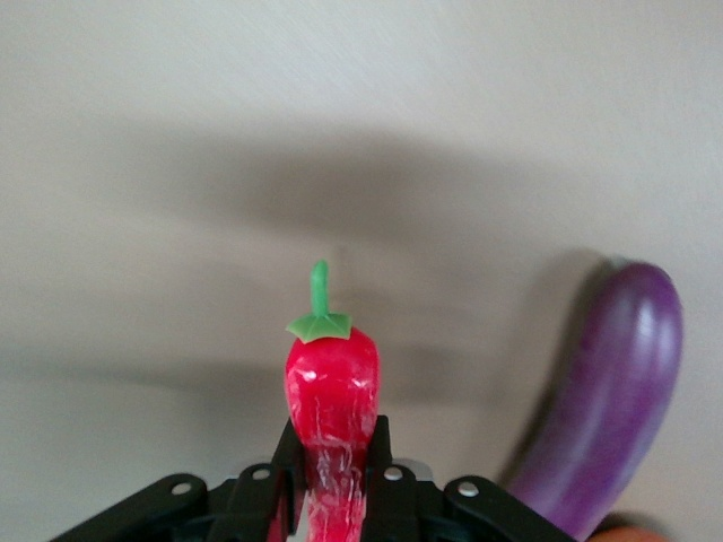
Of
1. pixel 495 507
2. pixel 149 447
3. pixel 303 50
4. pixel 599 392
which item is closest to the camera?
pixel 495 507

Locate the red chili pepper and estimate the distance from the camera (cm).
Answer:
(330, 396), 12.8 cm

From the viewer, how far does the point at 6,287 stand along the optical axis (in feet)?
0.56

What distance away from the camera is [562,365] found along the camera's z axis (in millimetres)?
199

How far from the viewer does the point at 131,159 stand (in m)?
0.15

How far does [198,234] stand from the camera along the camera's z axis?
0.17 meters

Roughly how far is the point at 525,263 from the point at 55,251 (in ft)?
0.60

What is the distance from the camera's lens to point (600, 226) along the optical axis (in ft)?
0.58

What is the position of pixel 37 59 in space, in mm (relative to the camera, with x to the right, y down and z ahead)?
(-107, -71, 142)

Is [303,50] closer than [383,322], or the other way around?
[303,50]

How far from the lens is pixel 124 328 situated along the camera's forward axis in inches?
7.03

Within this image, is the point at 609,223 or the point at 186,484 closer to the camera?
the point at 186,484

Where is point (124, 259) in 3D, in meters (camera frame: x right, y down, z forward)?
(-0.093, -0.007, 0.168)

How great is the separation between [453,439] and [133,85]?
0.20 meters

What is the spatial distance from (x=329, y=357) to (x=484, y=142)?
0.317 ft

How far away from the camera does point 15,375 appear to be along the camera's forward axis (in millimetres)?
183

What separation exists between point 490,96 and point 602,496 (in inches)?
6.61

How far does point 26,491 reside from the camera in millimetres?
205
